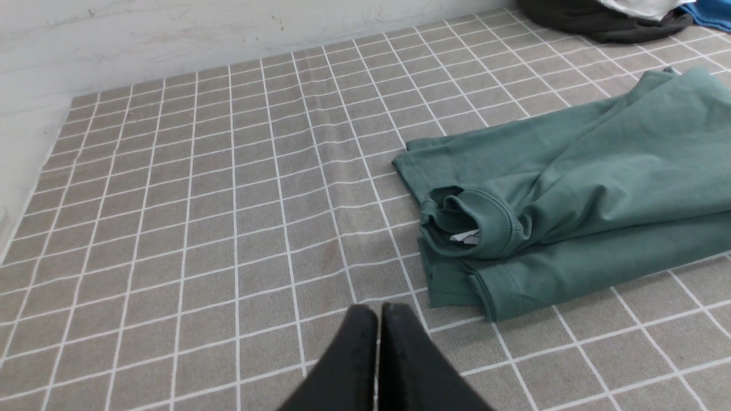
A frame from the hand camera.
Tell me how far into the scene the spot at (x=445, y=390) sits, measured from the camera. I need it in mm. 80
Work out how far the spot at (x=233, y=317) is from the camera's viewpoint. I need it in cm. 41.7
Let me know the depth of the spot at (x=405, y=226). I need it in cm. 46.7
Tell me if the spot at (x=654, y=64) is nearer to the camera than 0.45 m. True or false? False
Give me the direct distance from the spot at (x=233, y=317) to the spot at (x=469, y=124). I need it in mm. 326
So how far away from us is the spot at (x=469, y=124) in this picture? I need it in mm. 573
